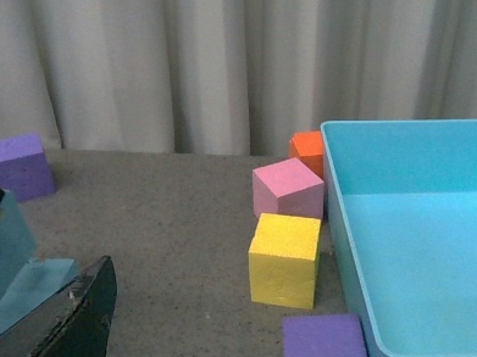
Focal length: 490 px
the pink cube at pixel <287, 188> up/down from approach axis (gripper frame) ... 21 cm down
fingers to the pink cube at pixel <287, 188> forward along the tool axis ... 35 cm
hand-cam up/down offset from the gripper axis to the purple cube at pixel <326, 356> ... 22 cm down
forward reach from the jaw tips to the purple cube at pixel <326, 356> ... 15 cm
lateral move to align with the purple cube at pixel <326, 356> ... 3 cm to the right
